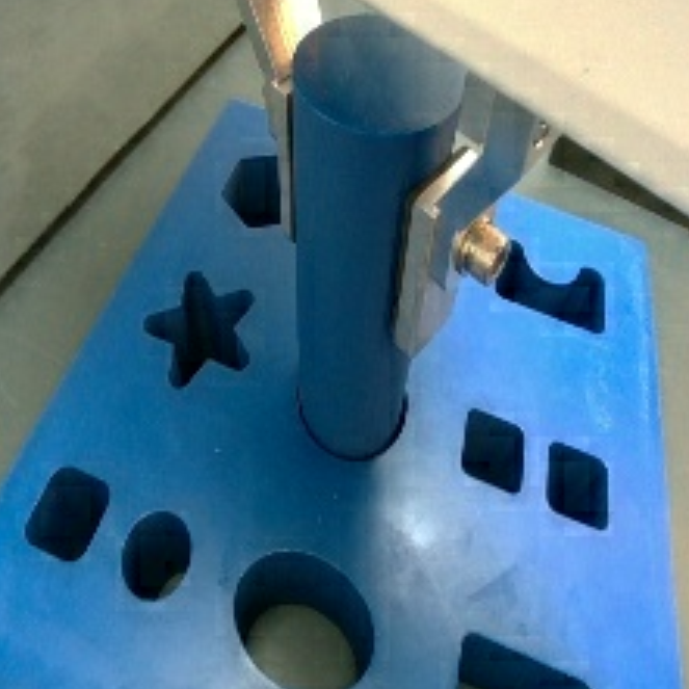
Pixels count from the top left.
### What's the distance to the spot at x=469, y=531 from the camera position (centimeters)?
About 17.1 cm.

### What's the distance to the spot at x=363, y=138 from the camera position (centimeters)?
About 10.9 cm.

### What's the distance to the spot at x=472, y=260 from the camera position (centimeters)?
About 12.1 cm.

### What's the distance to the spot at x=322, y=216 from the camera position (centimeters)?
About 12.6 cm.

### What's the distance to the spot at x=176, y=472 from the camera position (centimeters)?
About 17.0 cm.

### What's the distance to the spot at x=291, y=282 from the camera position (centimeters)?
About 21.6 cm.

